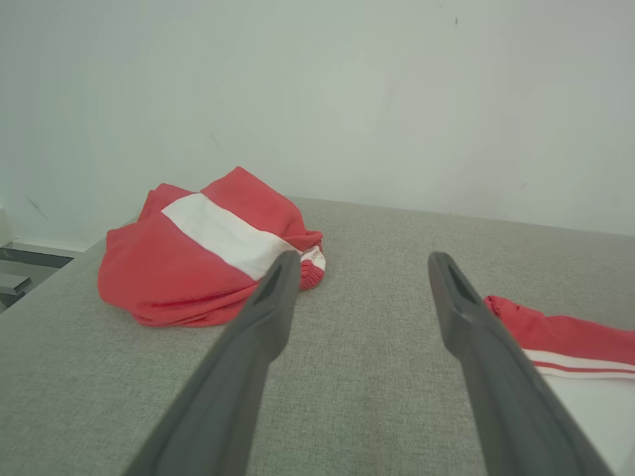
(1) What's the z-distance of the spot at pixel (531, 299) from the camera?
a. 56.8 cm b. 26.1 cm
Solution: b
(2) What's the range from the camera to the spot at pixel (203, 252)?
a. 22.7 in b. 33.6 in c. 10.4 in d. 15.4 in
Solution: c
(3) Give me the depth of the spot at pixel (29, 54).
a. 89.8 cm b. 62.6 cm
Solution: b
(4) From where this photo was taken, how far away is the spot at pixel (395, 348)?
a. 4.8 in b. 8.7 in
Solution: b
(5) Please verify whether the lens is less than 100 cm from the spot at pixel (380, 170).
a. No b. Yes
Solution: b
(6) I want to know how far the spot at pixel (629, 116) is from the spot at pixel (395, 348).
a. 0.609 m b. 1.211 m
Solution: a
